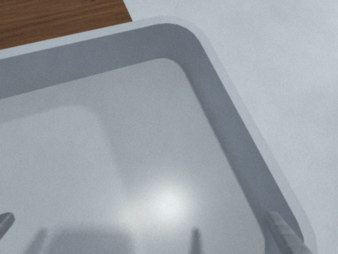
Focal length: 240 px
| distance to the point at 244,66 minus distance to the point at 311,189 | 1.6 inches |
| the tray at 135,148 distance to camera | 7.4 inches |
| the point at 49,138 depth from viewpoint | 7.2 inches |
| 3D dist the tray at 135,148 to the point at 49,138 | 2.6 inches |
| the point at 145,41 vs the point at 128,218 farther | the point at 145,41 |
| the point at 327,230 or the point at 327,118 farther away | the point at 327,118 |
